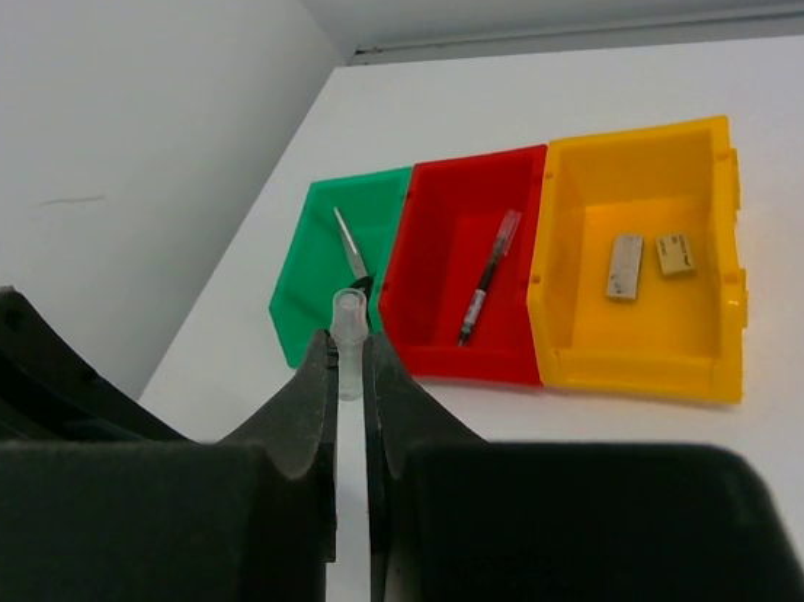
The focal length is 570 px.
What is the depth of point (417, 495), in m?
0.036
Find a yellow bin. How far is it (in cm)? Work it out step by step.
Position in the image: (659, 181)
Opposite edges: (637, 130), (637, 391)
Span in the image = 391 - 130 = 261 px
Actual span ~ 18.4 cm
Depth = focal length * actual span / span in the image = 570 * 18.4 / 261 = 40.2 cm
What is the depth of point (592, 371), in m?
0.378
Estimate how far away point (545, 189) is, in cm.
42.1
